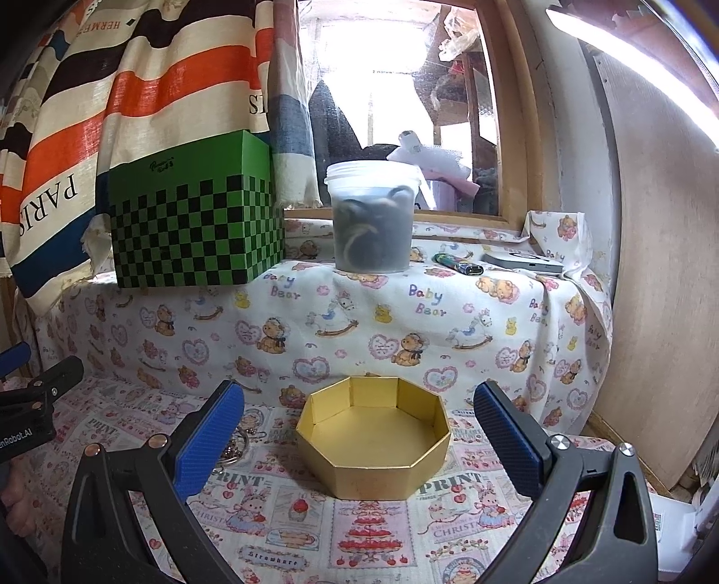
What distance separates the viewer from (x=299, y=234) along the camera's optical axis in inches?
13.34

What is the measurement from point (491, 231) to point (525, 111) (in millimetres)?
238

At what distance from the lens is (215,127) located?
27.1cm

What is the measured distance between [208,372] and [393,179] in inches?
10.94

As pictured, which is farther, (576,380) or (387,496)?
(576,380)

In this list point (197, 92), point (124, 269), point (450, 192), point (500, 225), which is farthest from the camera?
point (450, 192)

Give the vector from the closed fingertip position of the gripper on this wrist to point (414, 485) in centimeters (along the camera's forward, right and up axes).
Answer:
(3.7, 3.8, -9.7)

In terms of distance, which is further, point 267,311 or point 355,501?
point 267,311

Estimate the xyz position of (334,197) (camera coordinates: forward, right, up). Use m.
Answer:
(0.248, -0.024, 0.100)

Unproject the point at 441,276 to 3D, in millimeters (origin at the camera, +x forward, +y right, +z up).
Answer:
(251, 77, 25)

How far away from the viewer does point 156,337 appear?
256 millimetres

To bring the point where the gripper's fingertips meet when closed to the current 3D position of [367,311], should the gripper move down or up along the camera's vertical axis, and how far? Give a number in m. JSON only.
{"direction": "up", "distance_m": 0.029}

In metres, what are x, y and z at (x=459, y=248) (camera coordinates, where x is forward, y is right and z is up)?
(0.337, 0.129, 0.071)

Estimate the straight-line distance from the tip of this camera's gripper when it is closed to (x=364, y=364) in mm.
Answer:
138

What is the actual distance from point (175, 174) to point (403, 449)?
317 mm

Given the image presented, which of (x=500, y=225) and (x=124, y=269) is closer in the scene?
(x=124, y=269)

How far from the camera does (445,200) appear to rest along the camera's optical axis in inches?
16.69

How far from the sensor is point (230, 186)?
0.193 meters

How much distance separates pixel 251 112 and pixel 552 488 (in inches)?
17.71

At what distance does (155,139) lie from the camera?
0.859 feet

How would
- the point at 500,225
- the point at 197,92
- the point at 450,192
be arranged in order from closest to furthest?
the point at 197,92, the point at 500,225, the point at 450,192

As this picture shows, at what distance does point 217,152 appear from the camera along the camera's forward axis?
0.182m

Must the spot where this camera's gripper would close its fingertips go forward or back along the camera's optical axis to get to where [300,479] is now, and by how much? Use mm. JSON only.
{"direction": "forward", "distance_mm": 55}

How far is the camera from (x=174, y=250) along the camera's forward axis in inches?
8.19

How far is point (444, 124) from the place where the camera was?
0.437 metres

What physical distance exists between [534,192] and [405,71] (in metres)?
0.362

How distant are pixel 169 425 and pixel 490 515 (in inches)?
12.05
